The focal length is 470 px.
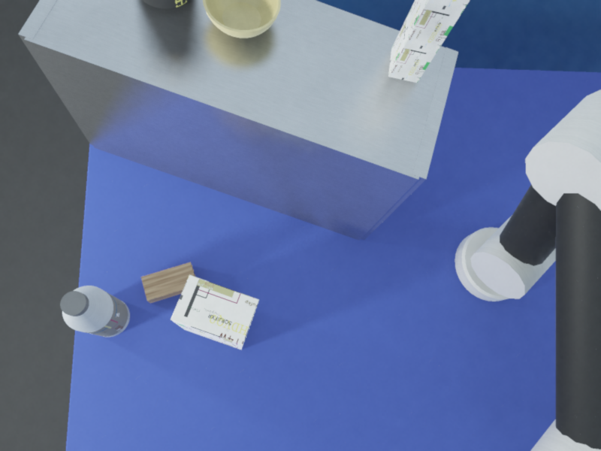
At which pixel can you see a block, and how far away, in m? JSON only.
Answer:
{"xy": [167, 282], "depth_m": 0.742}

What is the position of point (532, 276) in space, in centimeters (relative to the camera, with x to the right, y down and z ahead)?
(35.4, 7.7, 71.6)

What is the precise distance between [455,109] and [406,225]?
275 millimetres

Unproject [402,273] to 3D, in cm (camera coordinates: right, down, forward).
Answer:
(18.0, 8.4, 83.0)

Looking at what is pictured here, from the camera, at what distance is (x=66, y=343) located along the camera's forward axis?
159.4cm

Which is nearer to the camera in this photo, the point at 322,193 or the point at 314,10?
the point at 314,10

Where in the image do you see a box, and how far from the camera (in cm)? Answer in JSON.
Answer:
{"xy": [215, 312], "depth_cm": 60.2}

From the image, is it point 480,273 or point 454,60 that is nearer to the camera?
point 454,60

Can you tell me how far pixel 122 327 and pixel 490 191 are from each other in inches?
27.54

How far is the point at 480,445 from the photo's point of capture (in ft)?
2.505

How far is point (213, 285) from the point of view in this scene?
2.006ft

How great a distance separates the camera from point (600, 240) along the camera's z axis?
0.517 m

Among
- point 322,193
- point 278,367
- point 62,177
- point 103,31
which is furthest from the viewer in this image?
point 62,177

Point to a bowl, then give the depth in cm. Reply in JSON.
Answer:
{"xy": [243, 16], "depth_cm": 59.4}

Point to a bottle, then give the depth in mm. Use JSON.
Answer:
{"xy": [95, 311], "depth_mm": 607}

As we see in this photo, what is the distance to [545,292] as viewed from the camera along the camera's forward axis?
0.855 meters

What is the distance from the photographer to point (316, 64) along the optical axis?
592 mm

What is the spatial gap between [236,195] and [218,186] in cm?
3.5

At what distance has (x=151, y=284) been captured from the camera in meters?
0.738

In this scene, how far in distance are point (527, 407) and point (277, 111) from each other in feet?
2.119

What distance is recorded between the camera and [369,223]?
0.746 meters
